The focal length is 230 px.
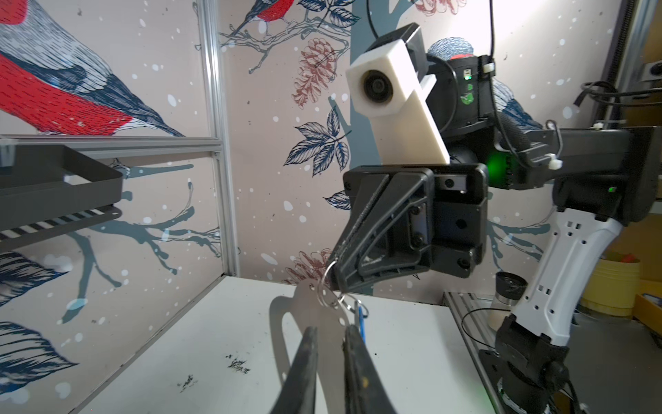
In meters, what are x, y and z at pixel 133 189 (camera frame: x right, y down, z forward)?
(-0.435, -0.027, 0.516)

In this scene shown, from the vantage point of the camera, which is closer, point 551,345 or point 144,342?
point 551,345

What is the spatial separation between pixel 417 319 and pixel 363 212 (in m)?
0.58

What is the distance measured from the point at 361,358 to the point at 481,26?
721 millimetres

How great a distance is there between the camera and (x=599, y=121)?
0.31 meters

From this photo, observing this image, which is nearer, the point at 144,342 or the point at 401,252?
the point at 401,252

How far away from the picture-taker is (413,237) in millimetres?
156

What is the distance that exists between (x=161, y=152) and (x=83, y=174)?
190mm

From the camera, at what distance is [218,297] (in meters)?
0.69

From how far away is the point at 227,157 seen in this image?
75.7 cm

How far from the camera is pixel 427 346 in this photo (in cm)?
53.4

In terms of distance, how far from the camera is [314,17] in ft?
1.98

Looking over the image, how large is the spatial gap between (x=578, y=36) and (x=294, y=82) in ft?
2.21

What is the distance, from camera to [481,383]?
45.5 centimetres

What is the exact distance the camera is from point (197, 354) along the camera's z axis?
505 millimetres

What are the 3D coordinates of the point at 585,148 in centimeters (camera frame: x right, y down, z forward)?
(30.3, -6.0, 27.5)

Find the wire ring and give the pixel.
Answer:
[322,286]

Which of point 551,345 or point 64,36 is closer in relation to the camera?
point 551,345
